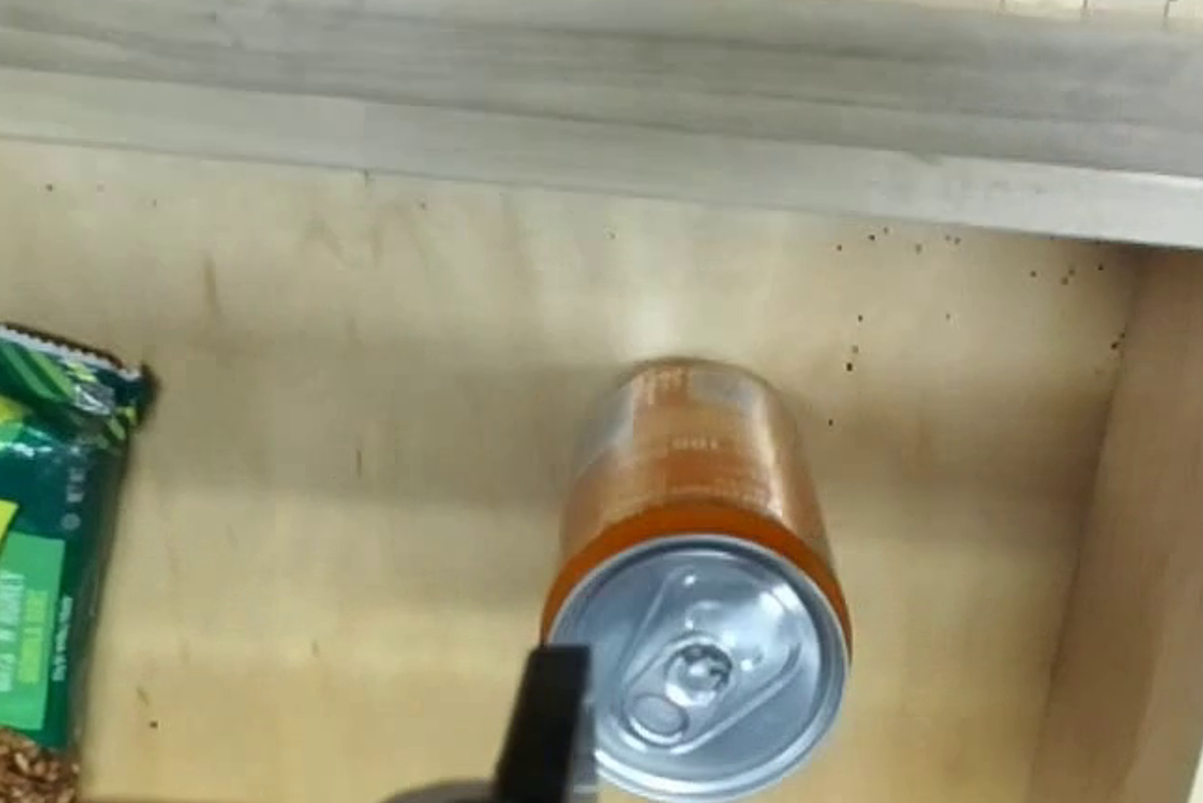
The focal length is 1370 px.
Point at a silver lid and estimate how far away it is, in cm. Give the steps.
Location: (704, 621)
Edge pixels: (665, 541), (752, 793)
Apparent size = √((752 − 665)² + (793 − 541)²) = 267 px
True size ≈ 5.0 cm
Depth = focal length × true size ÷ apparent size = 1370 × 5.0 ÷ 267 = 25.7 cm
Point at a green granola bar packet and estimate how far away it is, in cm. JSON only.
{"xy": [34, 401], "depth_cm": 31.1}
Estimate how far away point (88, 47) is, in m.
0.199
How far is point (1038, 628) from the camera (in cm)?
35.7
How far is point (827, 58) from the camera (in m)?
0.198
